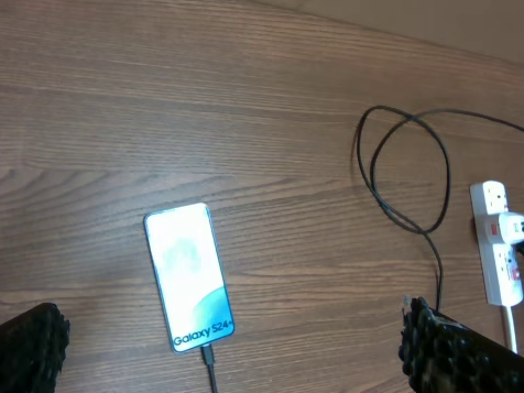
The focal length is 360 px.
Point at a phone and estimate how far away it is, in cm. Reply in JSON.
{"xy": [178, 227], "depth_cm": 41.2}
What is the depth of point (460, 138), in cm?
63.4
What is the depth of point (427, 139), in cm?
60.2
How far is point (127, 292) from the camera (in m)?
0.390
